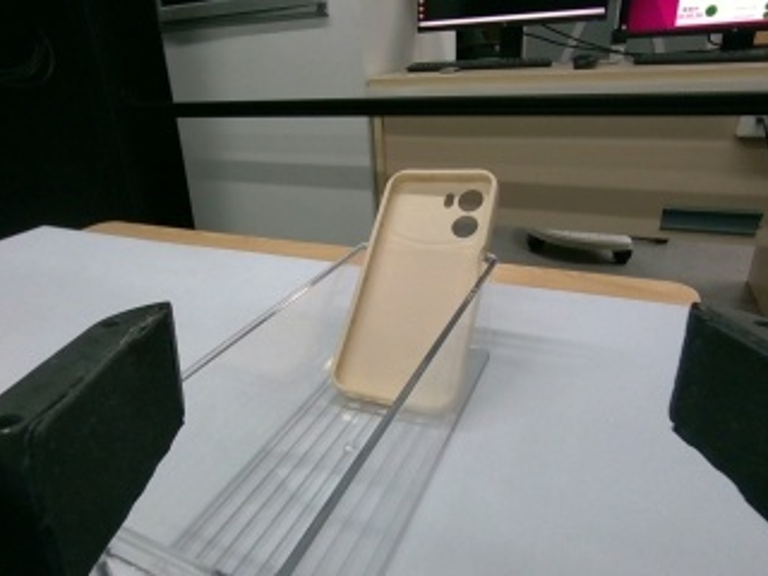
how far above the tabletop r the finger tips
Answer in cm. around 14.2cm
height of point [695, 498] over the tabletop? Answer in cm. around 0.0cm
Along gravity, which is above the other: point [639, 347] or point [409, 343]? point [409, 343]
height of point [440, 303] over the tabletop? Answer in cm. around 5.0cm
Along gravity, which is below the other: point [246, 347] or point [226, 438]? point [226, 438]
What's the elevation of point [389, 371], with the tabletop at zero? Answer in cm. around 1.8cm
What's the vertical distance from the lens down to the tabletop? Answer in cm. around 19.3cm
